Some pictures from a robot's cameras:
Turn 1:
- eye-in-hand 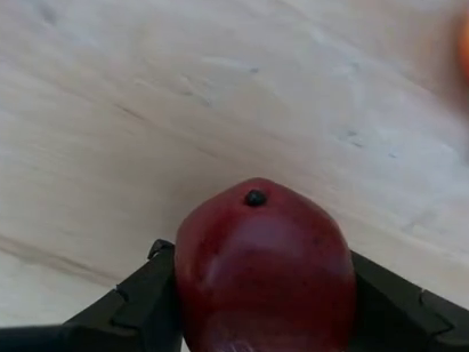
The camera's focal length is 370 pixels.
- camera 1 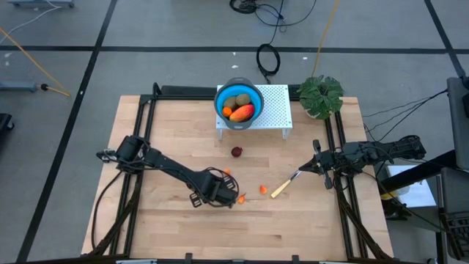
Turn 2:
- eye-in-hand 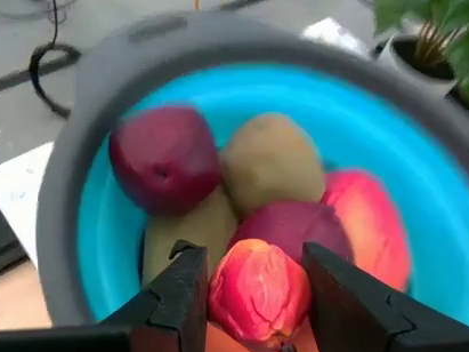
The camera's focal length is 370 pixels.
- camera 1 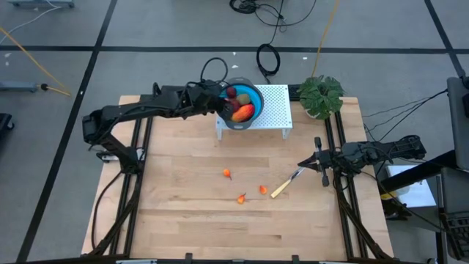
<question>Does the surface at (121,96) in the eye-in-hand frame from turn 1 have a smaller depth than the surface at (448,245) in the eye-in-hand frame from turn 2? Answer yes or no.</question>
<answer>yes</answer>
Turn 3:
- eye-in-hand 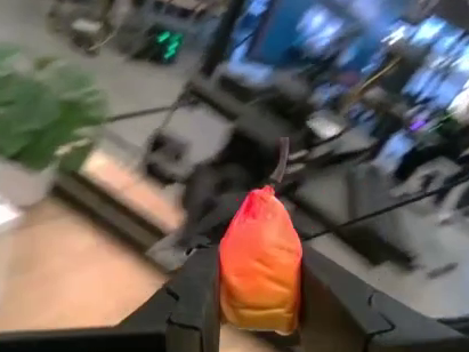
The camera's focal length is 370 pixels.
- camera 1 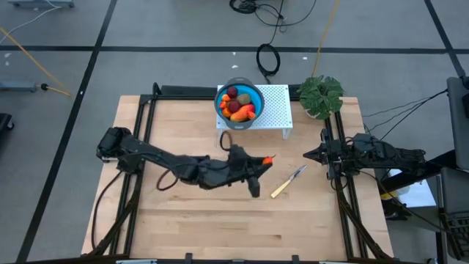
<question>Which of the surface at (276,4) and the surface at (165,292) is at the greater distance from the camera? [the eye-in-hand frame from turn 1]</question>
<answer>the surface at (276,4)</answer>
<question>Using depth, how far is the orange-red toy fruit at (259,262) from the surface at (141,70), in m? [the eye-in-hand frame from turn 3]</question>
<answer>4.496 metres</answer>
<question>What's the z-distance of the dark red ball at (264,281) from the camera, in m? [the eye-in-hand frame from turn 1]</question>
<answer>0.077 metres</answer>
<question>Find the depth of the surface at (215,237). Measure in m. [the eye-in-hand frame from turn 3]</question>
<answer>0.324 metres</answer>
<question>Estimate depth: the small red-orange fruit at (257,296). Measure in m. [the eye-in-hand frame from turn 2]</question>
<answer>0.086 metres</answer>
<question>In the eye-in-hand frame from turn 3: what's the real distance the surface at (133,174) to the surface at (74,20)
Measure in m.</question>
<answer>4.164 metres</answer>
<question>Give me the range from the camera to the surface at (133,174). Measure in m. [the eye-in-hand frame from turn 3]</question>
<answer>0.752 metres</answer>
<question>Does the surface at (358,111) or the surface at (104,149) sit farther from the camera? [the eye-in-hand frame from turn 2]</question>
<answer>the surface at (358,111)</answer>
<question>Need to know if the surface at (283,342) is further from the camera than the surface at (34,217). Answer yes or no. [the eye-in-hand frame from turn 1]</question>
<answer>no</answer>
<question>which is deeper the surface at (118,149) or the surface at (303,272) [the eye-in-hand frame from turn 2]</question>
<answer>the surface at (118,149)</answer>
